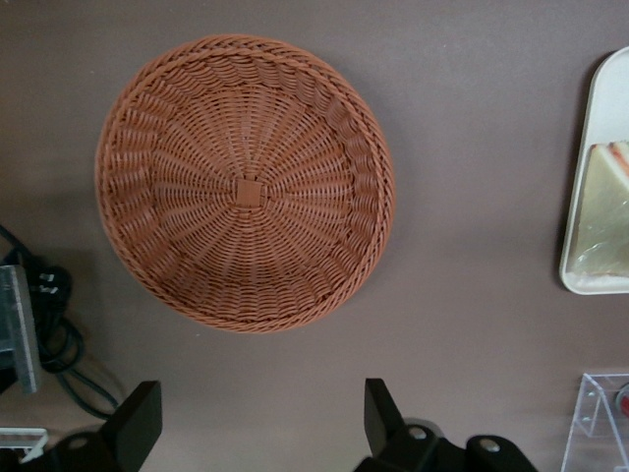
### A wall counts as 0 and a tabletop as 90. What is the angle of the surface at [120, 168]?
28 degrees

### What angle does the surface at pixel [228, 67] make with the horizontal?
60 degrees

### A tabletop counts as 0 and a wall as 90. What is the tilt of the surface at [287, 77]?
64 degrees

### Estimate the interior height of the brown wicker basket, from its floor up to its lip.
4.4 centimeters

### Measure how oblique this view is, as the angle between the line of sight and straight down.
18 degrees

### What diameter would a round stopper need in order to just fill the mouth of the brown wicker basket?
27.3 centimeters

